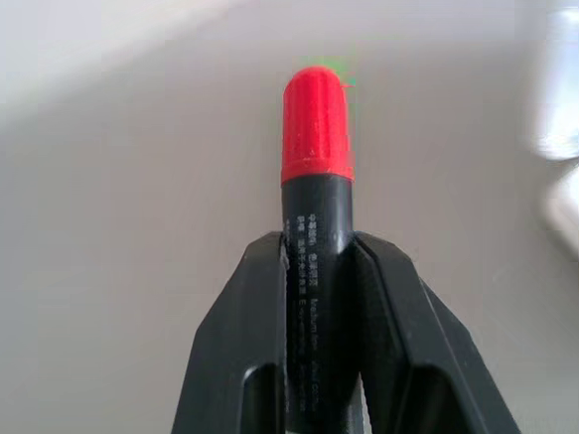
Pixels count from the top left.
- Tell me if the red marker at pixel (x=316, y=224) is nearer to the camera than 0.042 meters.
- No.
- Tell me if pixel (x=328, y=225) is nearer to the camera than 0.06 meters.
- No.
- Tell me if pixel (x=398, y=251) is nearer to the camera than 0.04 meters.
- No.
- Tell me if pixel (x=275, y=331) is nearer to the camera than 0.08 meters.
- Yes.
